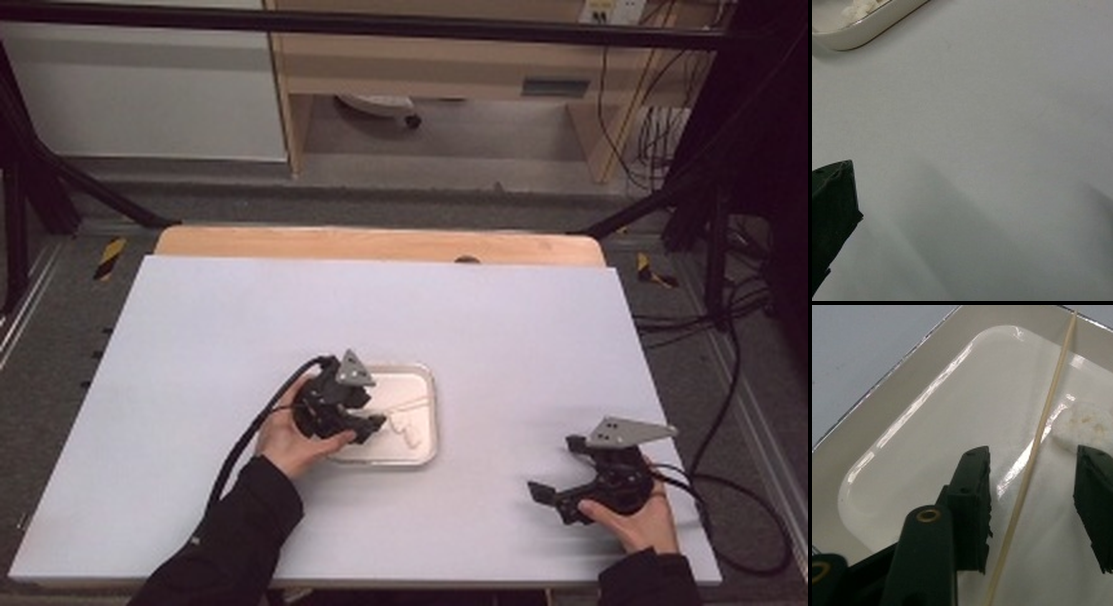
1. Report the depth value at the shallow tray at column 847, row 434. In millimetres, please. Answer in a sentence.
The shallow tray at column 847, row 434 sits about 128 mm away.
2. what's the real distance the spot at column 921, row 556 to the shallow tray at column 847, row 434
In millimetres, please. Tell me briefly.
roughly 88 mm
3. What's the depth to the spot at column 1085, row 547? In millimetres, please. Tell me briefly.
Roughly 107 mm from the viewpoint.
